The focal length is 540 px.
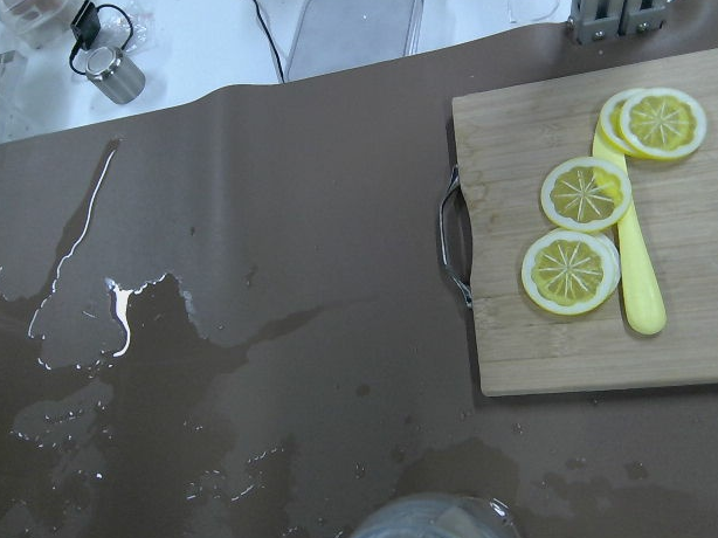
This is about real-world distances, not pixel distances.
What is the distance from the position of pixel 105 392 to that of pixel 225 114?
275mm

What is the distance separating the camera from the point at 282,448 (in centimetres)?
39.4

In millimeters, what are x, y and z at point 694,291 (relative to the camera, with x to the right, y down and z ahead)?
(212, 14, 340)

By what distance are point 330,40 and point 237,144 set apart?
7.84 inches

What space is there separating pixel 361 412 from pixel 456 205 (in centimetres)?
17.2

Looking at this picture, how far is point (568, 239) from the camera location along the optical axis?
365mm

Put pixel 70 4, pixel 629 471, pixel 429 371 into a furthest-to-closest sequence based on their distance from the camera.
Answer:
1. pixel 70 4
2. pixel 429 371
3. pixel 629 471

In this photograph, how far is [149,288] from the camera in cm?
47.7

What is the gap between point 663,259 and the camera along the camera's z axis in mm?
352

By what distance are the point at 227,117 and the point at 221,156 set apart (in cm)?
4.3

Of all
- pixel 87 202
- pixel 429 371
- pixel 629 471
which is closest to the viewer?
pixel 629 471

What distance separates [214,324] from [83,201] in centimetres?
21.2

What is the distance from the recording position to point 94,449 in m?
0.436

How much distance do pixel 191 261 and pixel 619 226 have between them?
0.342 m

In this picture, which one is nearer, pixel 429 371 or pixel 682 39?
pixel 429 371

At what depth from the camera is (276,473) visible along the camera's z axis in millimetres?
389

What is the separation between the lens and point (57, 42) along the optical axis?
2.685 ft

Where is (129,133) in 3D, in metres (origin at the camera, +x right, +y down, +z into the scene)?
(-0.235, -0.138, 0.553)

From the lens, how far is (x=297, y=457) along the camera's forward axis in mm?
389

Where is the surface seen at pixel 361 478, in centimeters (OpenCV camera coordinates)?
(0.2, 14.4, 37.1)

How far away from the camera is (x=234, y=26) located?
723 millimetres

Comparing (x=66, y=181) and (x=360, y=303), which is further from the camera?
(x=66, y=181)

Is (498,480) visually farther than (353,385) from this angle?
No
